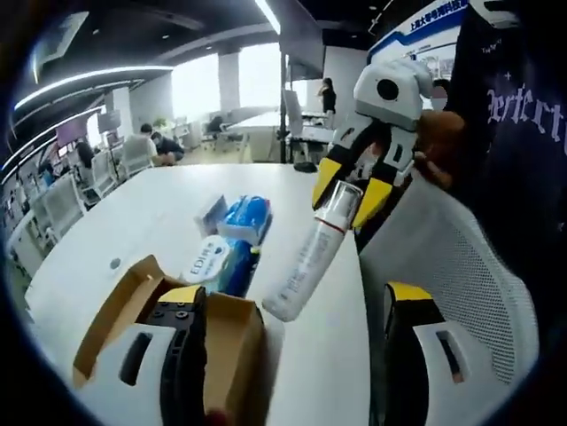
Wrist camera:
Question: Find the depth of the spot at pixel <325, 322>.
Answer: approx. 26.0 centimetres

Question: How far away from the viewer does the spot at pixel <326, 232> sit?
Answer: approx. 13.5 centimetres

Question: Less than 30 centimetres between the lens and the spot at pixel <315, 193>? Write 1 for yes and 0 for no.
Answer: 1

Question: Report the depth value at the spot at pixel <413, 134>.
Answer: approx. 16.0 centimetres

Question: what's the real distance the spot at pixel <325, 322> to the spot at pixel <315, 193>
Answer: approx. 22.5 centimetres

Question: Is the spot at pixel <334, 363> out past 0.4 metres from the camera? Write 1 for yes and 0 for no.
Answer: 0

